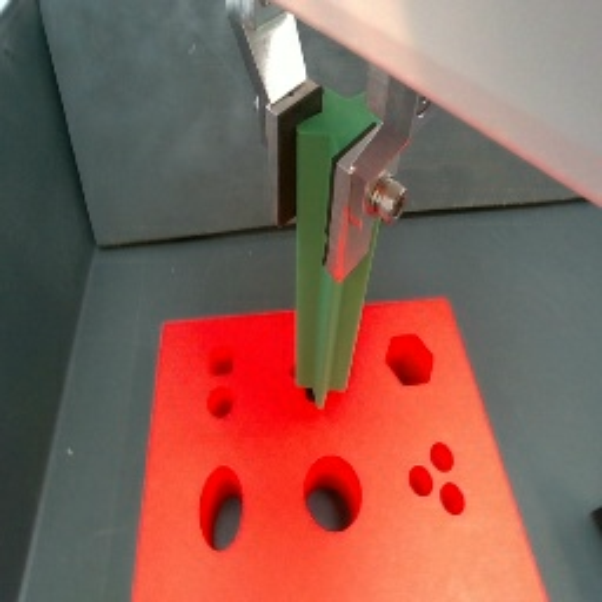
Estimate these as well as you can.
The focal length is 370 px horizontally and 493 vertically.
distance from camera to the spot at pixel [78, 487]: 27.3cm
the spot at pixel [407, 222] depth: 40.8cm
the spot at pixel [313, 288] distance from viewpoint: 17.2cm
